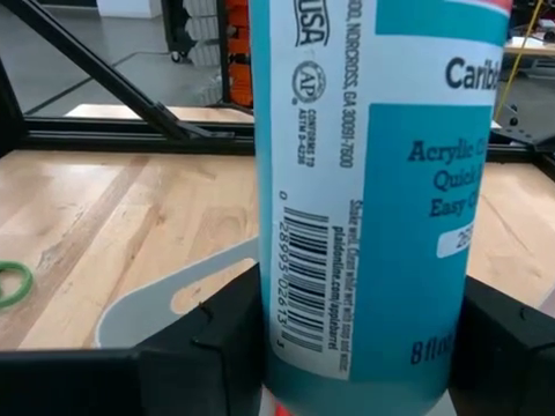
The spot at pixel (341, 334) sits 6.8 cm from the camera.
Between the spot at pixel (223, 99) and the spot at pixel (330, 175), the one lying at greater depth is the spot at pixel (223, 99).
Of the spot at pixel (486, 134) and the spot at pixel (68, 163), the one nearer the lens is the spot at pixel (486, 134).
The image puts the spot at pixel (487, 235) at a depth of 36.6 cm.
The spot at pixel (72, 123) is at a depth of 55.8 cm.
The direct distance between the spot at pixel (330, 175) and the spot at pixel (68, 163) works out to 51.2 cm.
